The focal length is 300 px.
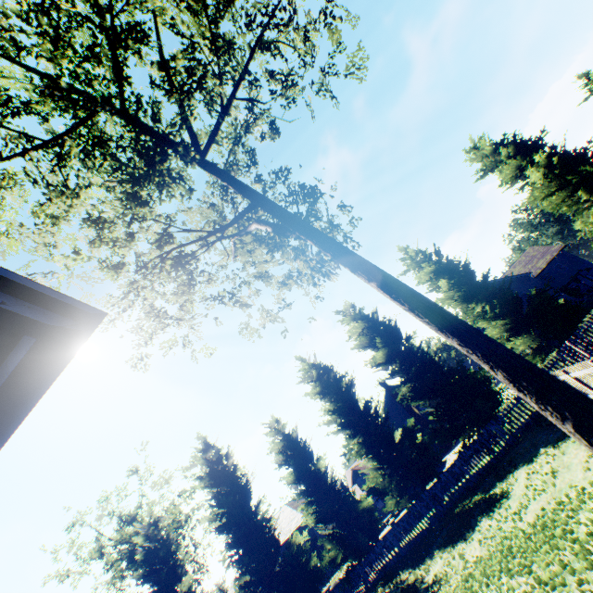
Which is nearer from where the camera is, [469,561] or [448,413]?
[469,561]

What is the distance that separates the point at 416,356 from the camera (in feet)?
60.8

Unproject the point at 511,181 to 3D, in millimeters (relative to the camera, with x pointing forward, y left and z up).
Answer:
(21531, -15644, 8377)

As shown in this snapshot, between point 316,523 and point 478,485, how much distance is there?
966 cm

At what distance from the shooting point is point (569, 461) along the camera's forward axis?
27.0ft

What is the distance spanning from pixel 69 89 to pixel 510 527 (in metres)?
16.7

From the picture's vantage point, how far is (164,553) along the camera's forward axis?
21.5 metres

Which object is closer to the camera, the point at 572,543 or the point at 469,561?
the point at 572,543

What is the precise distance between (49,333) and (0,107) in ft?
36.0

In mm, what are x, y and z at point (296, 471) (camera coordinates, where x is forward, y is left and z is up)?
(19375, -30, -11413)

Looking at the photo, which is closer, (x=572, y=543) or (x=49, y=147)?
(x=572, y=543)

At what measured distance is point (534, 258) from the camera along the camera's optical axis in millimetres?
49219

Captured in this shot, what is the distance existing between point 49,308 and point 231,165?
13318 mm

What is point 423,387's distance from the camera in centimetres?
1770

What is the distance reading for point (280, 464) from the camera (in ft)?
65.8

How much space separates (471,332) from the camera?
21.7ft

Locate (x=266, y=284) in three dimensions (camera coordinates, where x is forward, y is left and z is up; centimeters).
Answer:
(1492, 152, 58)

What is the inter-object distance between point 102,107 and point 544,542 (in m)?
16.0

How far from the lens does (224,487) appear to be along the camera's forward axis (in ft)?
70.6

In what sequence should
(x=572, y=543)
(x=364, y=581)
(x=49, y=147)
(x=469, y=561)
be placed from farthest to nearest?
(x=364, y=581), (x=49, y=147), (x=469, y=561), (x=572, y=543)

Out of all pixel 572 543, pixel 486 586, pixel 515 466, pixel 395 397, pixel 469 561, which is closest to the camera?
pixel 572 543

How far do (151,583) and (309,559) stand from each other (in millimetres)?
11443

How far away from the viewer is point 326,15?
33.4 feet
